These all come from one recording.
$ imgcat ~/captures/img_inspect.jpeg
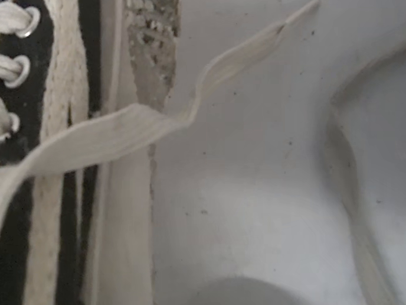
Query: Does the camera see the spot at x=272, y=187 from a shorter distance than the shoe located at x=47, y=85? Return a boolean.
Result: False
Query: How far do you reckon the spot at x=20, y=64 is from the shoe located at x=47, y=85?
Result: Around 1.4 cm
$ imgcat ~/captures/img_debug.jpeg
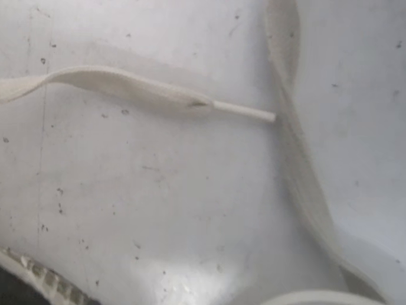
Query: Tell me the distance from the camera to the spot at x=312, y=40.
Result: Around 12.9 cm
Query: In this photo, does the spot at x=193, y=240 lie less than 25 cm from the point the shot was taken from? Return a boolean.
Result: True
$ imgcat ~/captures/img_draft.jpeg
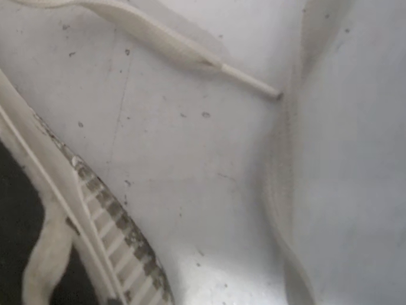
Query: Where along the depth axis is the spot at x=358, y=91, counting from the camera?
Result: Around 12.8 cm
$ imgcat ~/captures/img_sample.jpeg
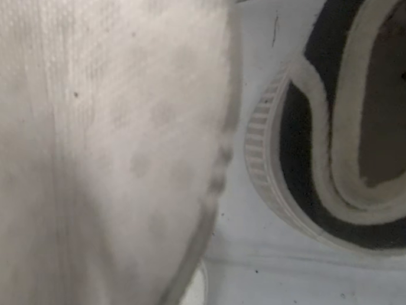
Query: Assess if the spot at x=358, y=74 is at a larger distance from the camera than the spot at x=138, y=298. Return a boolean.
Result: True
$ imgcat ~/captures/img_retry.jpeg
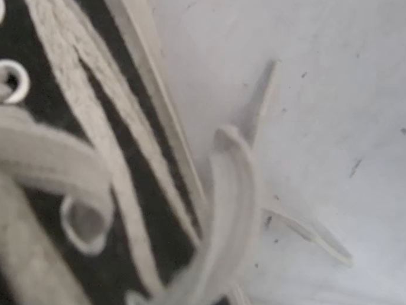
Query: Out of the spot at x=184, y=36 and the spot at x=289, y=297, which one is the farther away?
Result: The spot at x=289, y=297
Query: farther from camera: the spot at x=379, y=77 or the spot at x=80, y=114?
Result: The spot at x=379, y=77
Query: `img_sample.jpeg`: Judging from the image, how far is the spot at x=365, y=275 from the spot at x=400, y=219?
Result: Around 7.5 cm
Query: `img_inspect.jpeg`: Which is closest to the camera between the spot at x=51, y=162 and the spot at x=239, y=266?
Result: The spot at x=51, y=162
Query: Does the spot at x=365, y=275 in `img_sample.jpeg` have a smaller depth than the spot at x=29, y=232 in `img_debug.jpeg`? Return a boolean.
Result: False
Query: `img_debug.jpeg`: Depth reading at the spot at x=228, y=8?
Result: Around 12.5 cm
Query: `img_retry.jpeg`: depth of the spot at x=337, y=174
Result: Around 16.0 cm
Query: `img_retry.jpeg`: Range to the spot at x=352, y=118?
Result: Around 15.7 cm
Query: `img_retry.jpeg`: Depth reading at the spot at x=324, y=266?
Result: Around 16.7 cm
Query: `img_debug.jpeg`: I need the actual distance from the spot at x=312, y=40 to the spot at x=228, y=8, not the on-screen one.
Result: Around 2.4 cm
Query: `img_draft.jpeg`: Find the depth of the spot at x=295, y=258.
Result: Around 13.5 cm
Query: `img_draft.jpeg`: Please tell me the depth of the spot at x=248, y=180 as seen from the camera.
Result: Around 13.4 cm
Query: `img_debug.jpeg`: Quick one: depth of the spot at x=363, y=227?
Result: Around 13.9 cm
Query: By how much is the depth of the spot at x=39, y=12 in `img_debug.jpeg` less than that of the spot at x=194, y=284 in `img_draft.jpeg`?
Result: 2.1 cm
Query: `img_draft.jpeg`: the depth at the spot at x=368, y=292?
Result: Around 13.6 cm
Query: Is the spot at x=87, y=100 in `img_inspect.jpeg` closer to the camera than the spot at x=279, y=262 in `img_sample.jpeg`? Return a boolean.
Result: True
